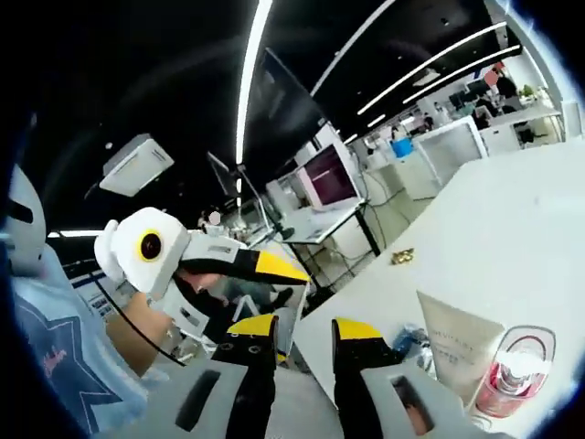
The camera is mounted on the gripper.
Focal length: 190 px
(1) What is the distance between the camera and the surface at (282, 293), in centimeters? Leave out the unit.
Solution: 15.1
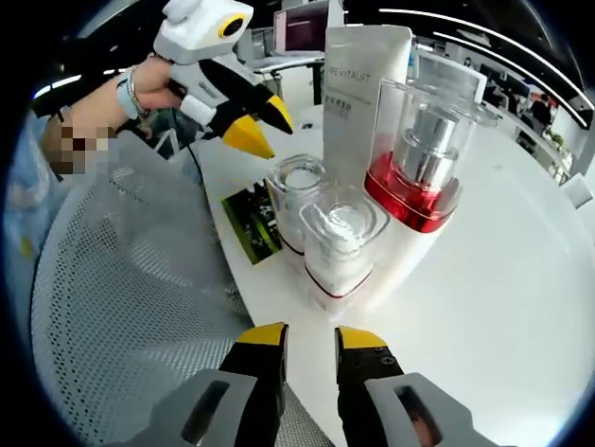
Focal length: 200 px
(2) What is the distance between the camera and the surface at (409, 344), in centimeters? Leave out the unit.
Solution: 12.9
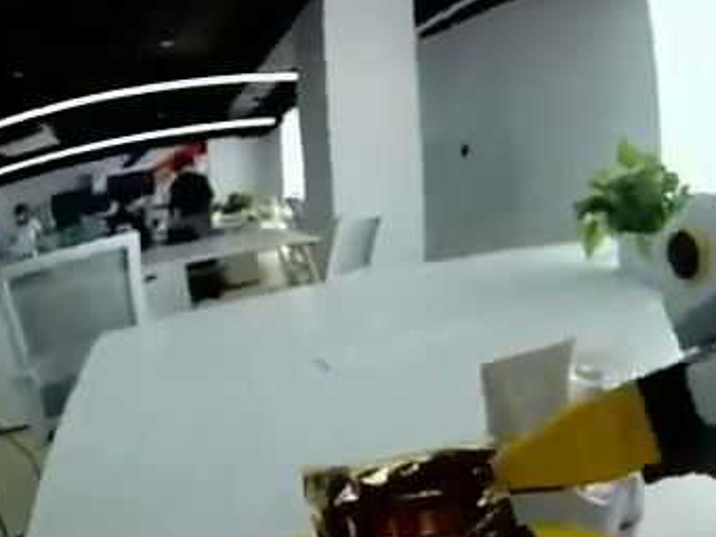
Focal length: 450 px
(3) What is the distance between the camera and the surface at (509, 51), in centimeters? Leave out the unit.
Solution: 308.2
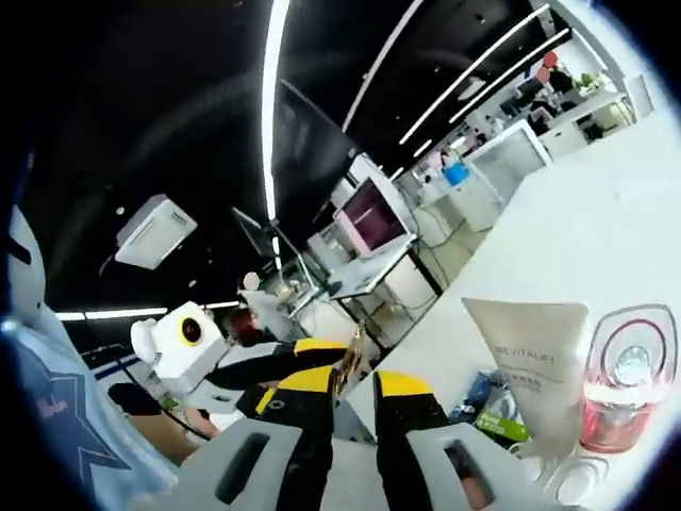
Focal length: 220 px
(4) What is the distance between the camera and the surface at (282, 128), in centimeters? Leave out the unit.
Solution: 66.4
